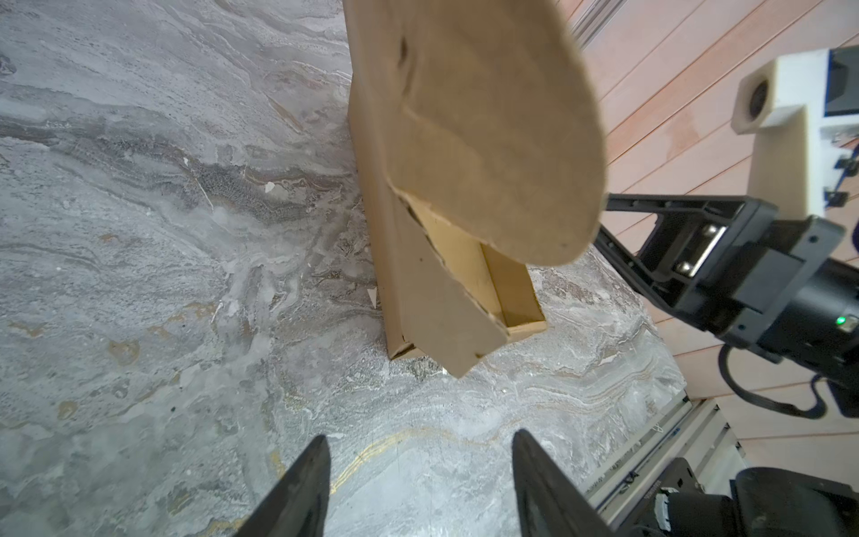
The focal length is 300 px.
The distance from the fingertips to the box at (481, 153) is 0.08 meters.
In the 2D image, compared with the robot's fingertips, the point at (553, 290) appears higher.
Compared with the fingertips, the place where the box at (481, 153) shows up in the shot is higher.
